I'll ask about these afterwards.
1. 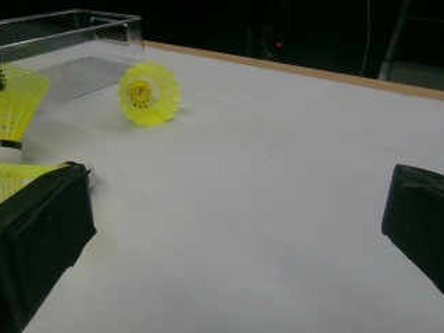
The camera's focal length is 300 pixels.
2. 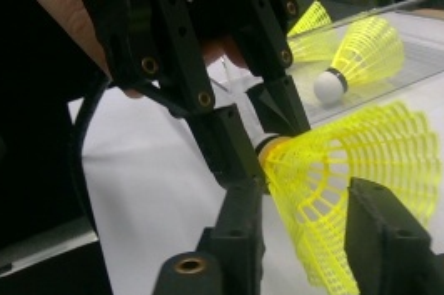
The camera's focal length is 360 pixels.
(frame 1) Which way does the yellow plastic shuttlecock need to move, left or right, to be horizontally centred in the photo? right
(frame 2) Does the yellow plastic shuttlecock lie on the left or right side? right
